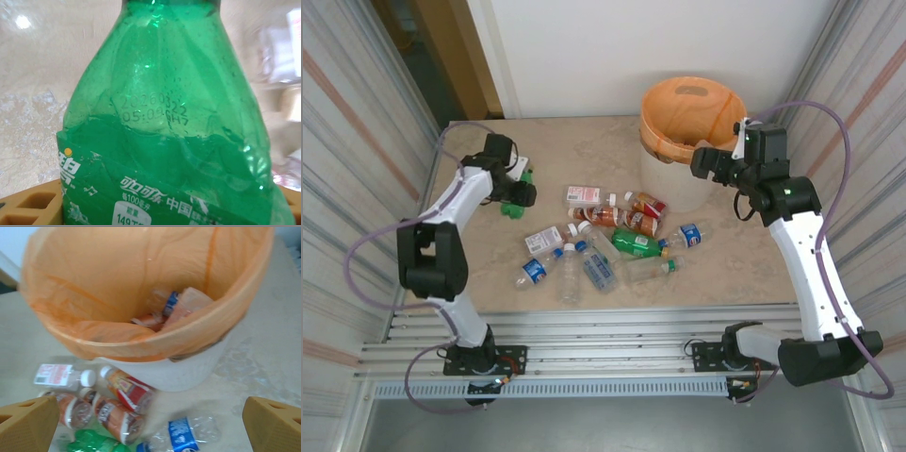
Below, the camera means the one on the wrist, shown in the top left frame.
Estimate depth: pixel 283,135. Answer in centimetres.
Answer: 19.5
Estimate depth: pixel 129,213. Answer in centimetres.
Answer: 5.2
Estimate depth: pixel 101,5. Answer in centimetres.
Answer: 18.7
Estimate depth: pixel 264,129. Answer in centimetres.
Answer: 19.3
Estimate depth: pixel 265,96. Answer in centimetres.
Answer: 19.2
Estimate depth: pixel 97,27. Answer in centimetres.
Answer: 18.8
